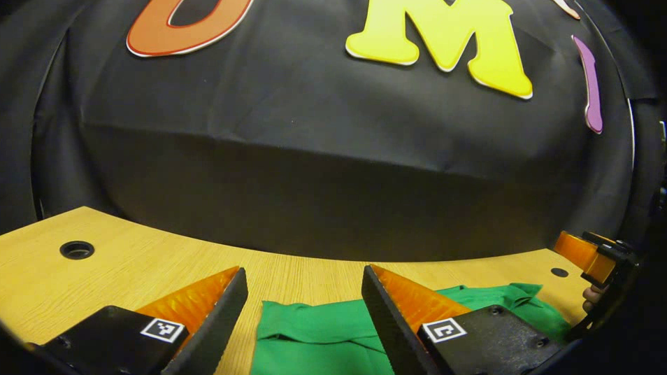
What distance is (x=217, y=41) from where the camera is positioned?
212 millimetres

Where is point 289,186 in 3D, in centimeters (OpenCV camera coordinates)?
(-5.5, -0.1, 27.4)

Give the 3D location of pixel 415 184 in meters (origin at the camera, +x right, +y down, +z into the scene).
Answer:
(0.110, -0.004, 0.287)

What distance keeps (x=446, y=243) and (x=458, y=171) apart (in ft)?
0.443

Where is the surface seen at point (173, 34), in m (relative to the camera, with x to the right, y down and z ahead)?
(-0.234, -0.263, 0.193)

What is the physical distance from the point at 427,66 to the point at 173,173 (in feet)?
1.288

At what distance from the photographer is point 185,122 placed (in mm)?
231

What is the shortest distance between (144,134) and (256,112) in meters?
0.181

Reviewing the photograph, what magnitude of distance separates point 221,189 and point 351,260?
21.8 centimetres

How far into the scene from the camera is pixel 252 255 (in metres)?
0.294

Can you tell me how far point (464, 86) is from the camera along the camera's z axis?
10.20 inches

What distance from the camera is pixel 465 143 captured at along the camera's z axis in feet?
0.897

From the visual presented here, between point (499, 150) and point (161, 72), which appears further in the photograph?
point (499, 150)

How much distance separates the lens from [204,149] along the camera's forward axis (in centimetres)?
24.9

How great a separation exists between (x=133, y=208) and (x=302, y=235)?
0.949 ft

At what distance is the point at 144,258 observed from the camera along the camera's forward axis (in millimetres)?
211

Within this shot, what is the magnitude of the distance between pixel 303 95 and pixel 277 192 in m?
0.139

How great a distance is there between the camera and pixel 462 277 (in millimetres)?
295

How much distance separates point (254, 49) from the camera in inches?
8.69
